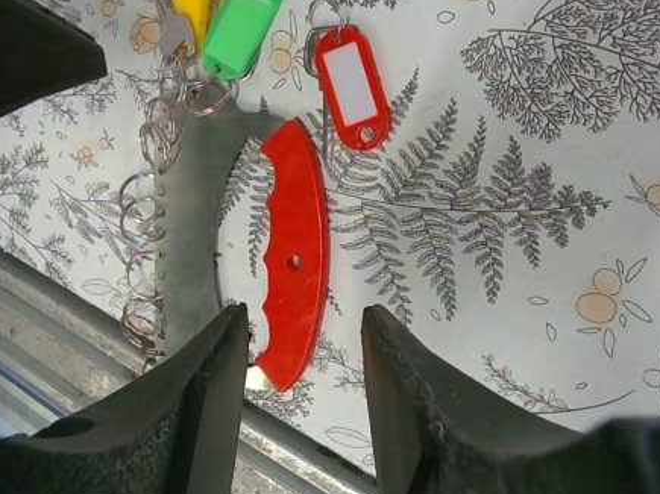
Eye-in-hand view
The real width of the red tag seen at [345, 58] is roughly 0.022 m.
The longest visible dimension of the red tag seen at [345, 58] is 0.047 m.
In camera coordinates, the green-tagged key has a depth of 0.243 m.
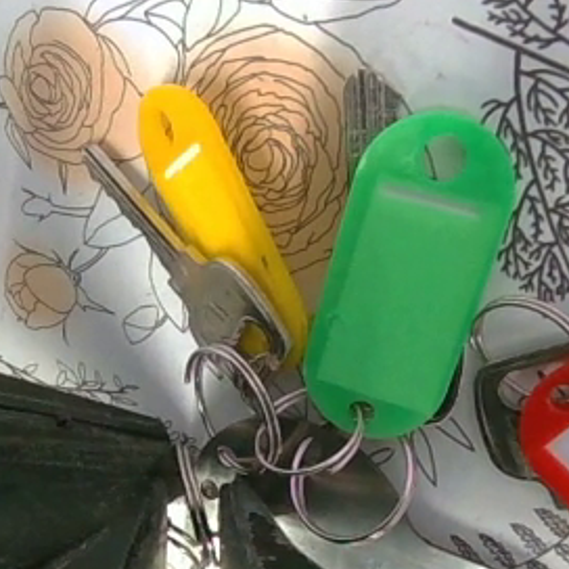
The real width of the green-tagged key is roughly 0.021 m.
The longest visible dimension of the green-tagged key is 0.046 m.
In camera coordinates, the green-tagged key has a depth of 0.113 m.
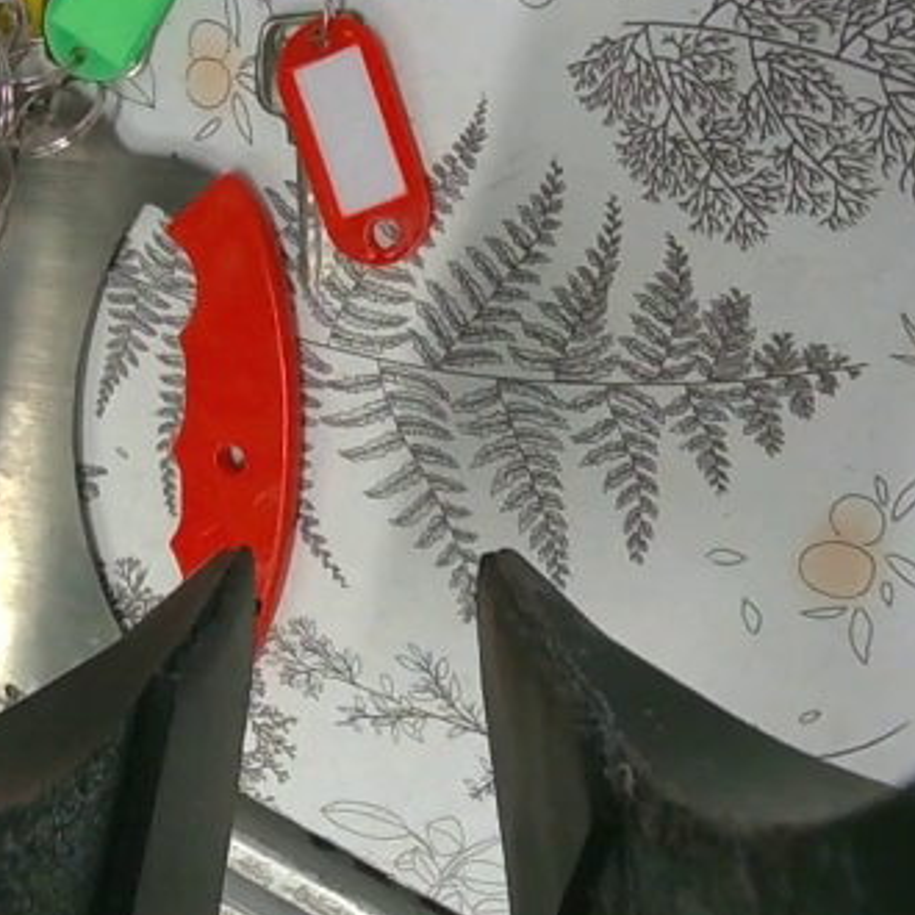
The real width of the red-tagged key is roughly 0.022 m.
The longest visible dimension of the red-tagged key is 0.048 m.
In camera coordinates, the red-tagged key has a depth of 0.210 m.
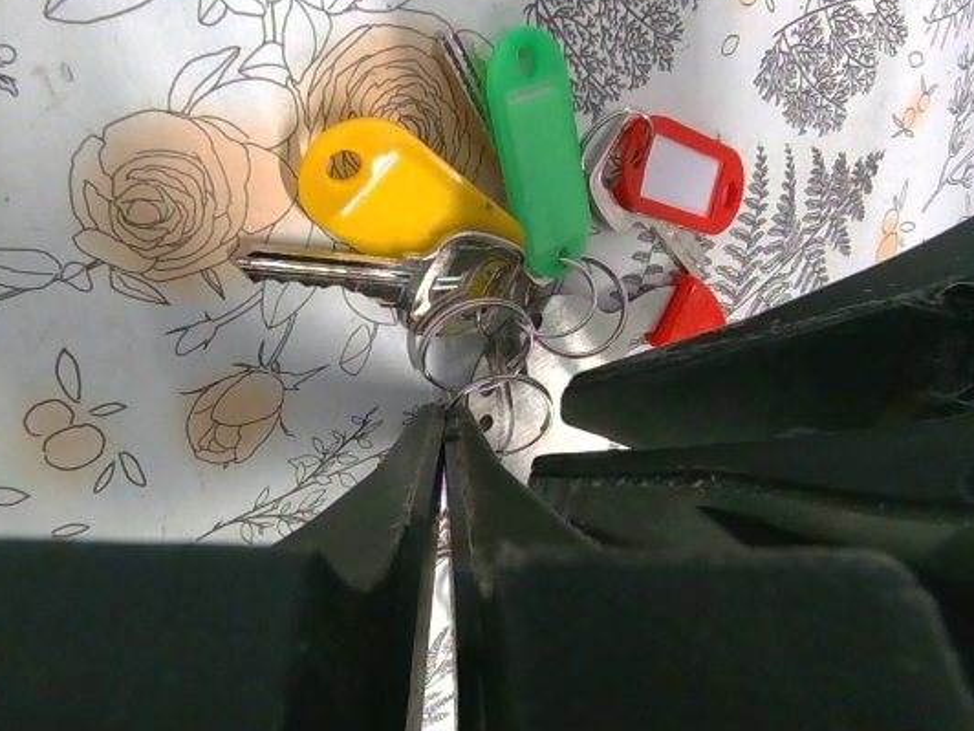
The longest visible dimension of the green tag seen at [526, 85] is 0.049 m.
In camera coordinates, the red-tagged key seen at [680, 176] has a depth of 0.166 m.
